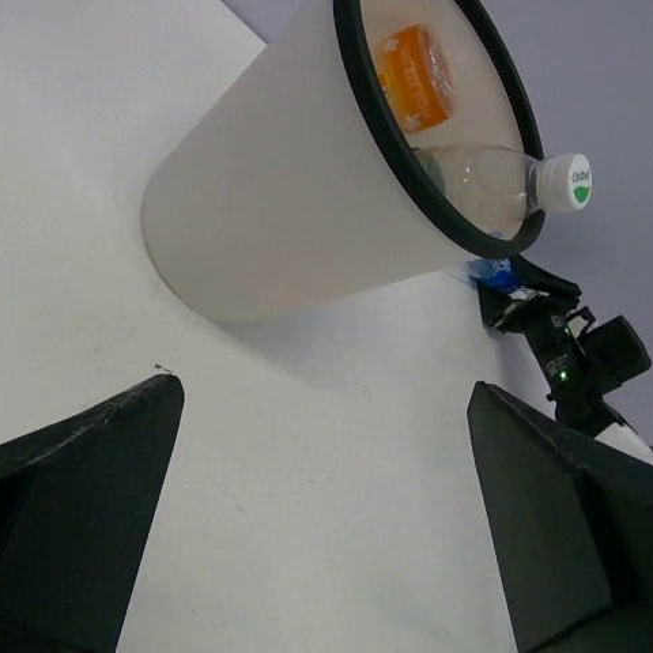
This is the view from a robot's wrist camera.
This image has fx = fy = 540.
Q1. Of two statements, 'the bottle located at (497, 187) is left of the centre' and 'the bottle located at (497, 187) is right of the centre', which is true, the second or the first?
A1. the second

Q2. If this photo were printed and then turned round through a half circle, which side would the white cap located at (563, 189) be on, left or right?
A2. left

